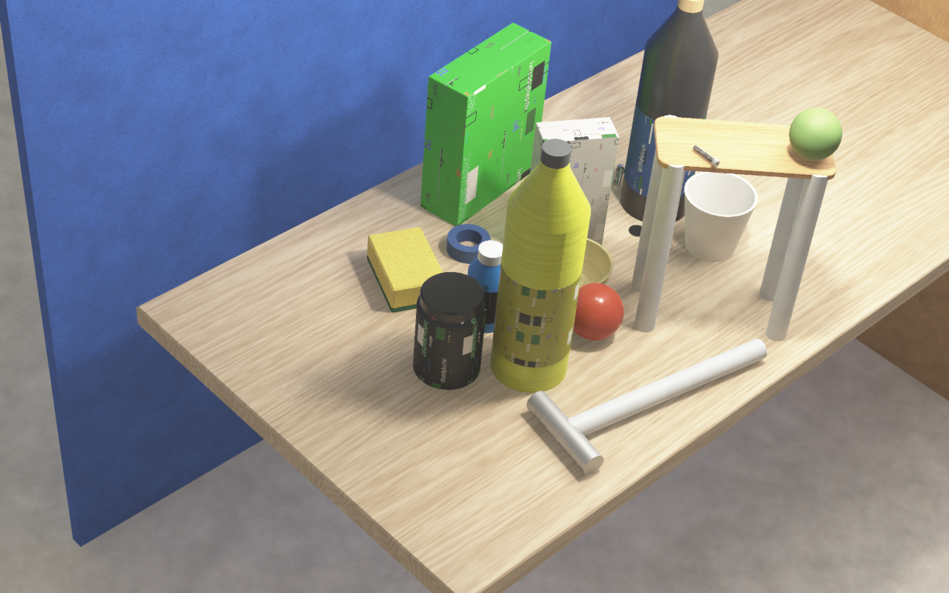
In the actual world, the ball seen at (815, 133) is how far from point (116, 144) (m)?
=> around 0.85 m
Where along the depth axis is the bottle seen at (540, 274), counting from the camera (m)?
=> around 1.76 m
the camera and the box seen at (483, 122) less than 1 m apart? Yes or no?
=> no
